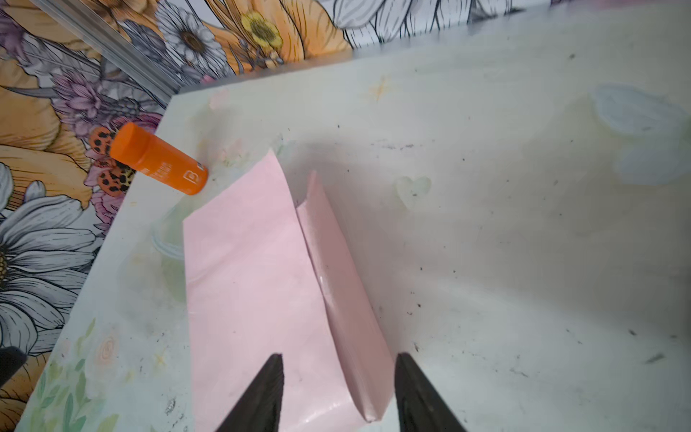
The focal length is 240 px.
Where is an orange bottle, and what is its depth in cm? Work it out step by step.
Position in the image: (157, 160)
Edges: (151, 177), (169, 144)
Size in pixels = √((169 - 151)² + (177 - 144)²) = 38 px
Actual size ≈ 5.1 cm
Distance from the camera = focal length · actual size / size in pixels = 240 · 5.1 / 38 = 32.2 cm
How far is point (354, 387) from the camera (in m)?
0.133
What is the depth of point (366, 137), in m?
0.282
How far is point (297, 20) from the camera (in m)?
0.349
